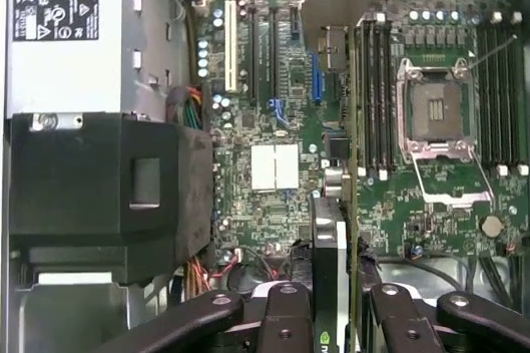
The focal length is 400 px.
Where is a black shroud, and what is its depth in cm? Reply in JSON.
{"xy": [104, 196], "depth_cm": 22.8}
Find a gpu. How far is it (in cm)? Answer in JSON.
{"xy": [331, 286], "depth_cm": 12.9}
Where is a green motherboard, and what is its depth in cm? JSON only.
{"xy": [285, 94], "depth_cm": 38.2}
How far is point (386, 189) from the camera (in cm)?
38.1
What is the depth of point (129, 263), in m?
0.235
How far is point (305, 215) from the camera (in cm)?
37.8
